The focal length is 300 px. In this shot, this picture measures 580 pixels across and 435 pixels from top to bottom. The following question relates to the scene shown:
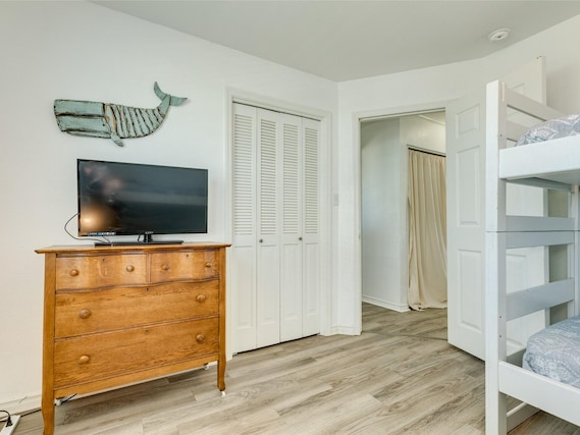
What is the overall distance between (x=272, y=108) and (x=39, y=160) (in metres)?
1.73

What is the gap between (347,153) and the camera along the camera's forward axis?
2975mm

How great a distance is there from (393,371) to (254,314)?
116cm

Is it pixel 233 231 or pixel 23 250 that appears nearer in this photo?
pixel 23 250

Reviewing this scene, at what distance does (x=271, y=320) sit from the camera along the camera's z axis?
264 cm

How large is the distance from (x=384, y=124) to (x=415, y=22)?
196cm

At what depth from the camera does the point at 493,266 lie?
1.34 m

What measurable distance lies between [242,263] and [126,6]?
1970 millimetres

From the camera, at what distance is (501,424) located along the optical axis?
1341mm

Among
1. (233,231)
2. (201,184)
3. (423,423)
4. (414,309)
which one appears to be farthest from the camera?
(414,309)

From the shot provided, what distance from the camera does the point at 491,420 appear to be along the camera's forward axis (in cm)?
136

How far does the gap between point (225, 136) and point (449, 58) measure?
2.02 meters

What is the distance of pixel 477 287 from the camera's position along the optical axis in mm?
2364

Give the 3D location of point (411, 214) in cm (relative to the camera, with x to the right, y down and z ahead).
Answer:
(162, -4, 399)

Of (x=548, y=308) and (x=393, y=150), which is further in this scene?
(x=393, y=150)

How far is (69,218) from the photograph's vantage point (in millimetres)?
1787

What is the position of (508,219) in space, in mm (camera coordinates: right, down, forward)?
(1006, 10, 1389)

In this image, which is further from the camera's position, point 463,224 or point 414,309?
point 414,309

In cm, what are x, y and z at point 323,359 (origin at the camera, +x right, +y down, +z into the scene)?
(27, 113, 238)

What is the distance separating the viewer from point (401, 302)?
12.3 feet

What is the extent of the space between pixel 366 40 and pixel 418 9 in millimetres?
427

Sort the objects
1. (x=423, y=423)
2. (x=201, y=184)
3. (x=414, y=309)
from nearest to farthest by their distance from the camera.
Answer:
(x=423, y=423) < (x=201, y=184) < (x=414, y=309)

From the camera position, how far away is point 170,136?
7.00 feet
